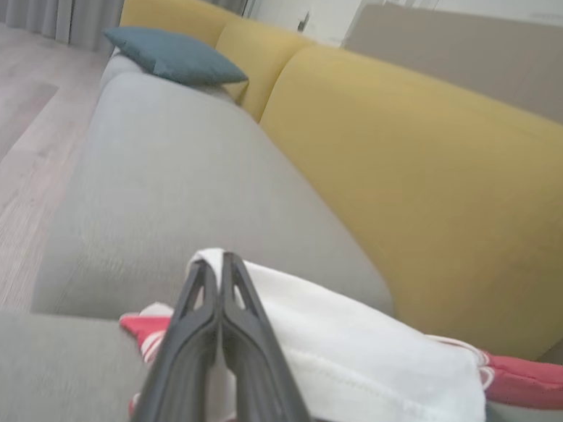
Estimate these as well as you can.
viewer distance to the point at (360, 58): 114 cm.
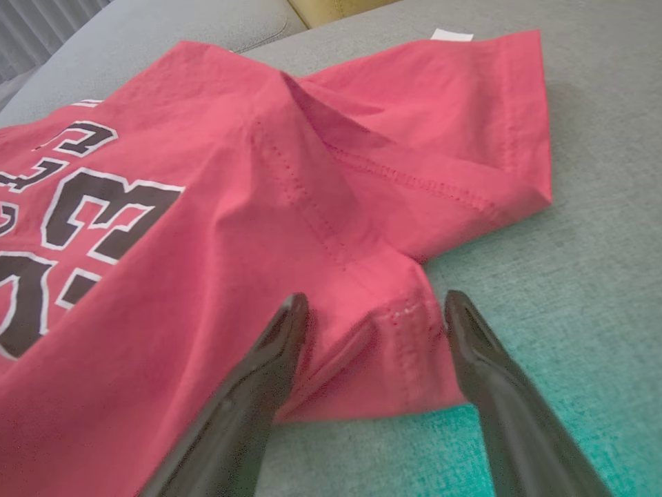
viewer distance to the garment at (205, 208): 12 cm.
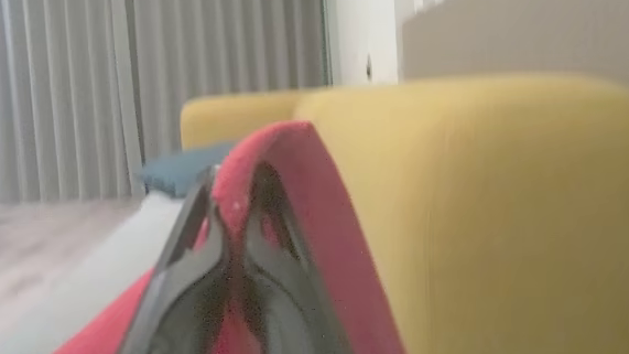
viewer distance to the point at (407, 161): 63 cm.
